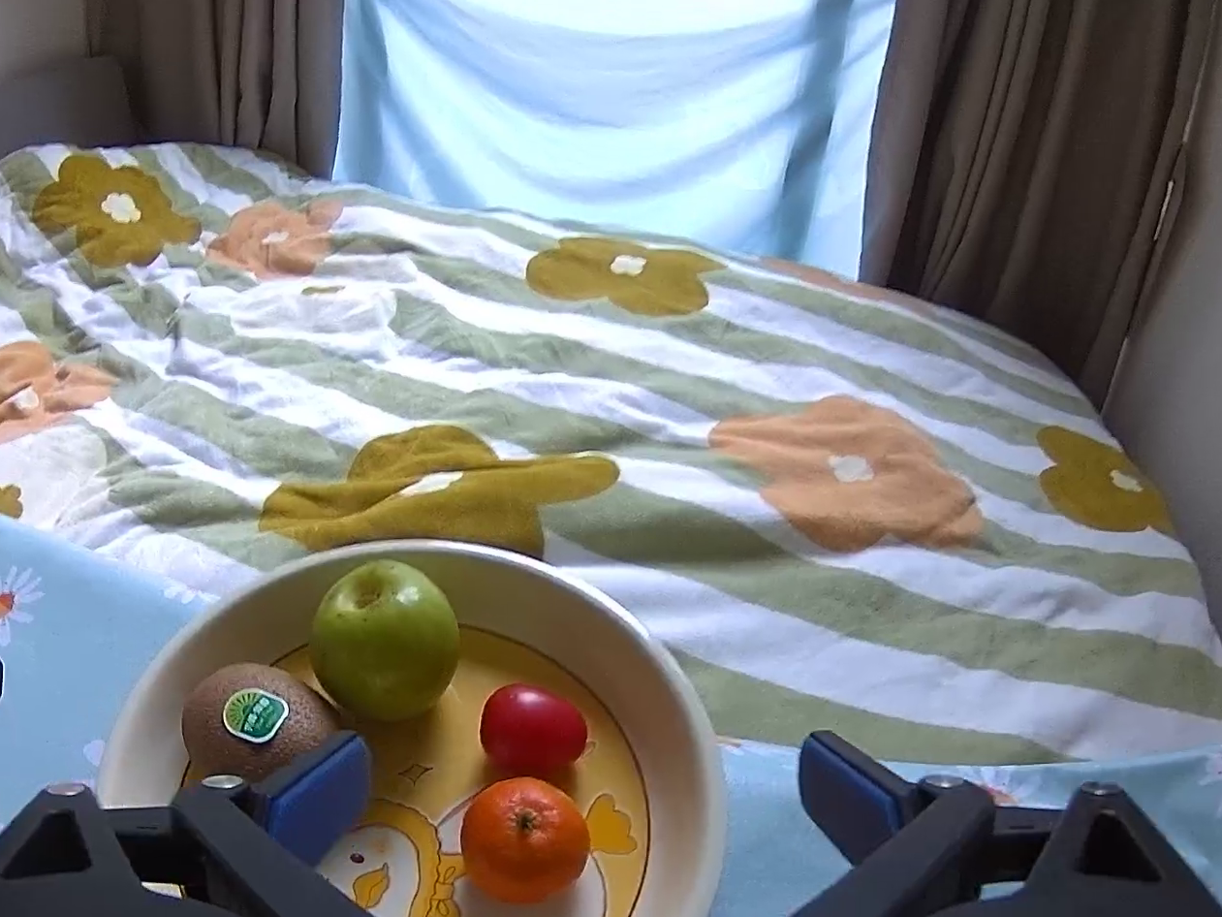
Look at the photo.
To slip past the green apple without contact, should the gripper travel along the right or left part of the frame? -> Right
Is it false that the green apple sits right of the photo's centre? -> Yes
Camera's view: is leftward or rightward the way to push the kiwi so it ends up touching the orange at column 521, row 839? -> Rightward
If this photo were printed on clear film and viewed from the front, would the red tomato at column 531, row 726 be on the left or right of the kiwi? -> Right
